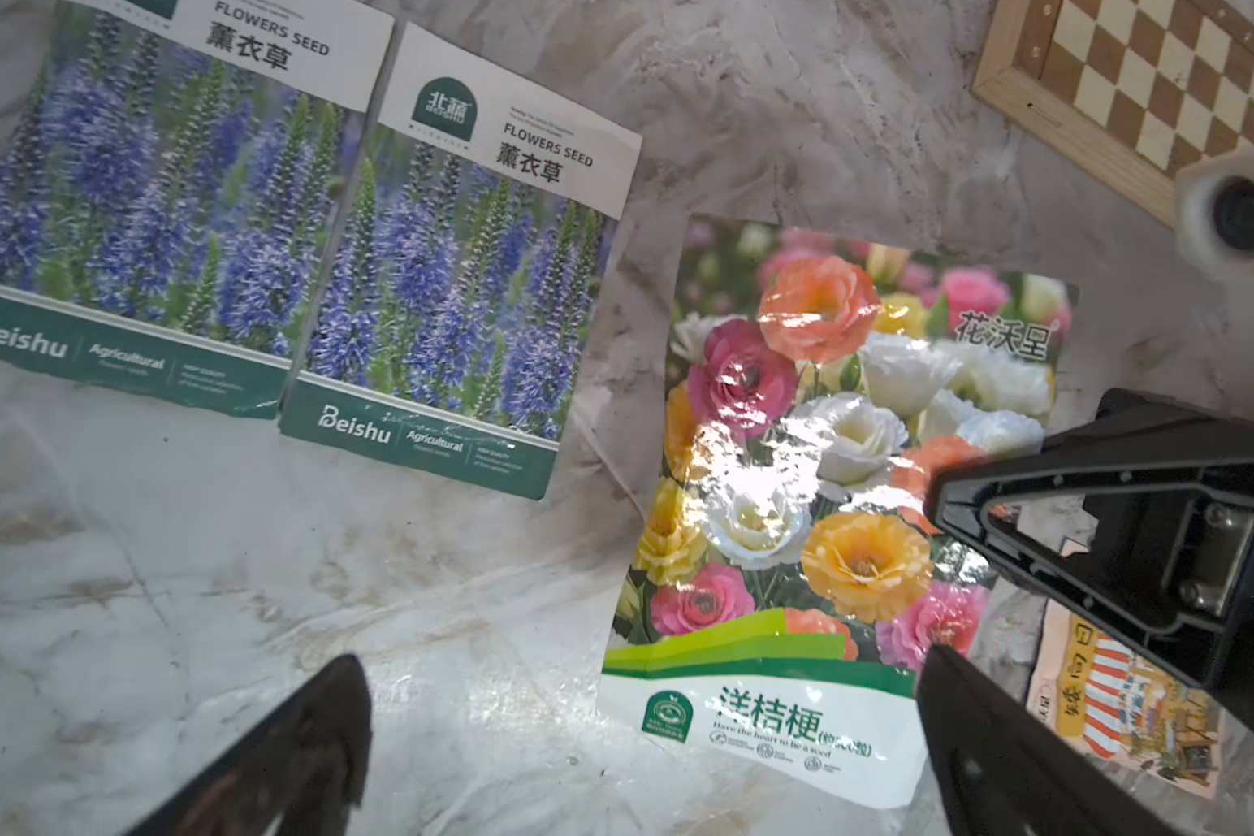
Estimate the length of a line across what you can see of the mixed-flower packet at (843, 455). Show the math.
Physical size ≈ 16.4 cm
Edges: (782, 770), (885, 246)
Apparent size = √((885 − 782)² + (770 − 246)²) = 534 px
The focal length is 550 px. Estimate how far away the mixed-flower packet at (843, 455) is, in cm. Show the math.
Depth = focal length × physical size / apparent size = 550 × 16.4 / 534 = 16.9 cm
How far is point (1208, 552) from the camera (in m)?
0.147
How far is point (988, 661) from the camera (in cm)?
31.9
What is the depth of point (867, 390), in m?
0.164
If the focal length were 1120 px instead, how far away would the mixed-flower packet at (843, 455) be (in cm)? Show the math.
Depth = focal length × physical size / apparent size = 1120 × 16.4 / 534 = 34.4 cm
